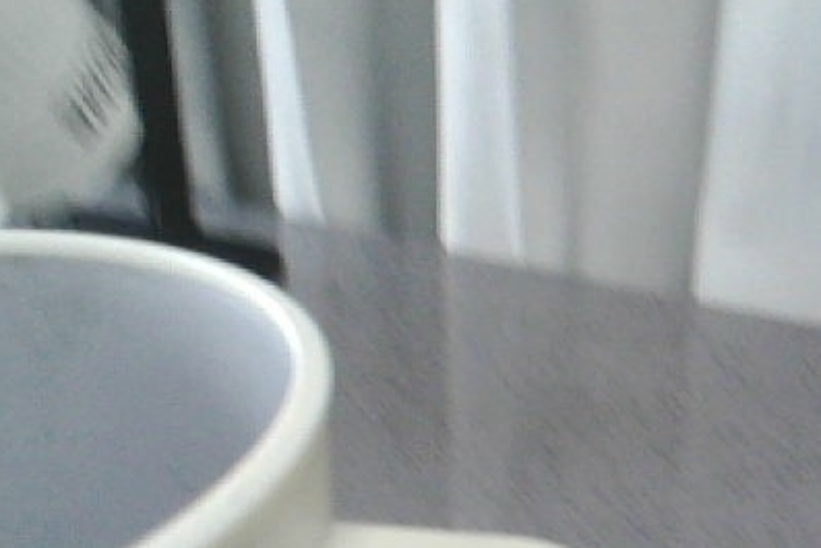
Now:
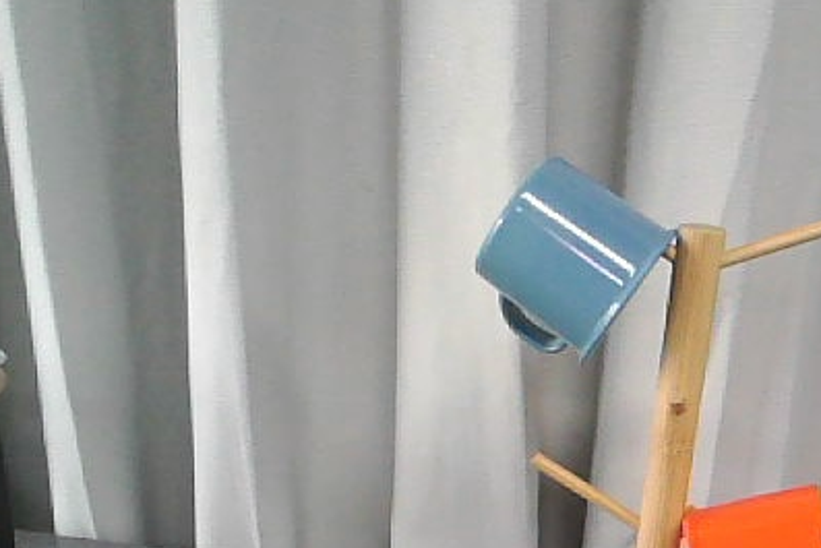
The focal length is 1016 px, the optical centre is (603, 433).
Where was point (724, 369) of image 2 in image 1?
out of view
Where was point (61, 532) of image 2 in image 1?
[284, 216]
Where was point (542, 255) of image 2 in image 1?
out of view
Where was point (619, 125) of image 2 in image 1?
out of view
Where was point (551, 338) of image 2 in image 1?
out of view
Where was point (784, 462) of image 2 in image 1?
out of view
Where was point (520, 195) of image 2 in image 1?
out of view
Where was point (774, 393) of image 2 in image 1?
out of view
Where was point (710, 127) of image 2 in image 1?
out of view
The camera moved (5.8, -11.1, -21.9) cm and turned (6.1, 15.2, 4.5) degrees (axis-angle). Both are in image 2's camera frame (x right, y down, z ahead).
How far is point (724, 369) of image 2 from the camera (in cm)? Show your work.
Match in image 1: out of view, so can't triangulate
Estimated depth ≈ 62.5 cm
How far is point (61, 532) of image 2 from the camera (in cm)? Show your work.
Match in image 1: (284, 216)
Lens distortion: small
Without the rotation = (284, 216) rotated by (-6.1, -15.2, -4.5) degrees = (-53, 346)
Parallax in y = 346 - 532 = -186 px
Pixels from centre = 346 - 433 = -87 px
Depth = (focal length · move down - pixels from centre · move ahead) / parallax = (1016 · (-11.1) - (-87) · (-21.9)) / (-186) = (-11277.6 - 1905.3) / (-186) = -13182.9 / (-186) = 70.9 cm
